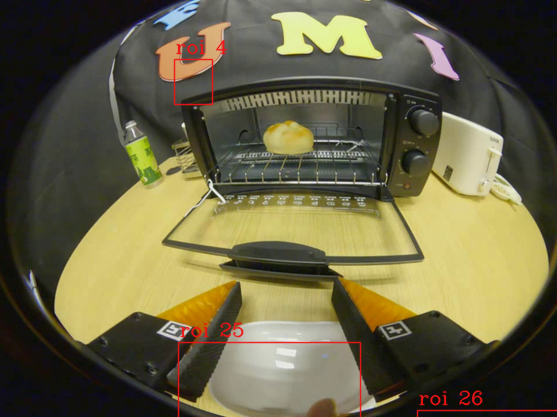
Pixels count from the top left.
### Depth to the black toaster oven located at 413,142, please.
Around 17.3 centimetres.

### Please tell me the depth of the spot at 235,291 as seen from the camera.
Close to 12.7 centimetres.

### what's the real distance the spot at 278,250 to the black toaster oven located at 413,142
approx 21.7 centimetres

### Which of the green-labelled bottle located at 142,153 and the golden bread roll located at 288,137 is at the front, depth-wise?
Going with the golden bread roll.

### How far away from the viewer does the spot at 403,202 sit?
Approximately 23.6 centimetres.

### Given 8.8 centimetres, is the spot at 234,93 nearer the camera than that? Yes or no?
no

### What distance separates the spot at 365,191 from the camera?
The depth is 24.4 centimetres.

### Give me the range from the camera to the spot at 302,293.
Close to 15.0 centimetres.

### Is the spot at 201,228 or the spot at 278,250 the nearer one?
Pretty sure it's the spot at 278,250.

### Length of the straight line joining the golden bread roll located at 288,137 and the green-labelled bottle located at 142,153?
About 35.3 centimetres, straight-line.

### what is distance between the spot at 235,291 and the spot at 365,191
I get 22.0 centimetres.

